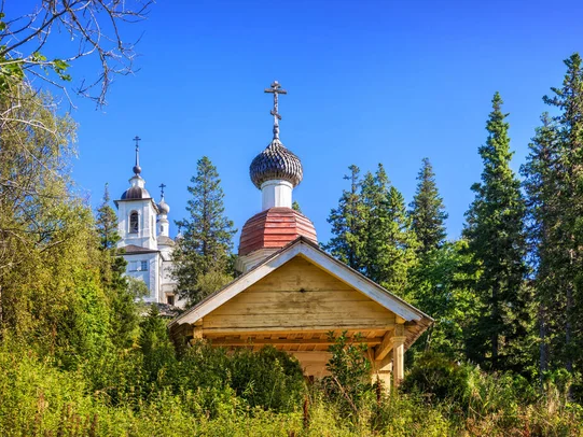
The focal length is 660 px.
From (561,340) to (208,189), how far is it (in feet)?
112

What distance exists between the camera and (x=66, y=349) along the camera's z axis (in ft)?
43.9

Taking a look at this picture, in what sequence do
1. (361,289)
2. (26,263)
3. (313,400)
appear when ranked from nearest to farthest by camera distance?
(313,400), (361,289), (26,263)

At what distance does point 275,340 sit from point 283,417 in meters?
6.07

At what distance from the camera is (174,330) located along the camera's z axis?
12258 mm

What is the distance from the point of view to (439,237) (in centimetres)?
4866

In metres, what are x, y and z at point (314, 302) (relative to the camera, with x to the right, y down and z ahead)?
(0.40, 1.50, 11.71)

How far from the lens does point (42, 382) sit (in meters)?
8.23

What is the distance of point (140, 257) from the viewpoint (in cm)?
7744

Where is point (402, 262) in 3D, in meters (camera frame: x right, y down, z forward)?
(7.00, 2.75, 41.42)

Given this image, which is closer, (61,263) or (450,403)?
(450,403)

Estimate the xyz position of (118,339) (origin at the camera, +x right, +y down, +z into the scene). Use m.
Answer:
(-5.88, 4.11, 22.43)

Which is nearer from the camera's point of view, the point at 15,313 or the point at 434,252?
the point at 15,313

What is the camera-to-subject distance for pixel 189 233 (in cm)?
5287

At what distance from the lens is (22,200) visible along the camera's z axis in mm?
15281

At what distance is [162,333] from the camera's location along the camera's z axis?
2581 cm

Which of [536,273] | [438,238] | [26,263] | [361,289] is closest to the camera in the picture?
[361,289]

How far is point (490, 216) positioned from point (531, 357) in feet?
24.3

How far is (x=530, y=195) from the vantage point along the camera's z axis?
33.8 metres

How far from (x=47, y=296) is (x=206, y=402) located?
997 centimetres

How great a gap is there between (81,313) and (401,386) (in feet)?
34.5

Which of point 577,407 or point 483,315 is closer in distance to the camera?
point 577,407

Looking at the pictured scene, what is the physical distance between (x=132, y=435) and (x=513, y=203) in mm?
30664
